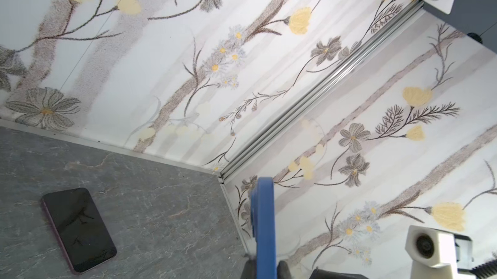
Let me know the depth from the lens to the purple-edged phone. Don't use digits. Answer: thirty-eight centimetres
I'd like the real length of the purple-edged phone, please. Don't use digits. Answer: fourteen centimetres
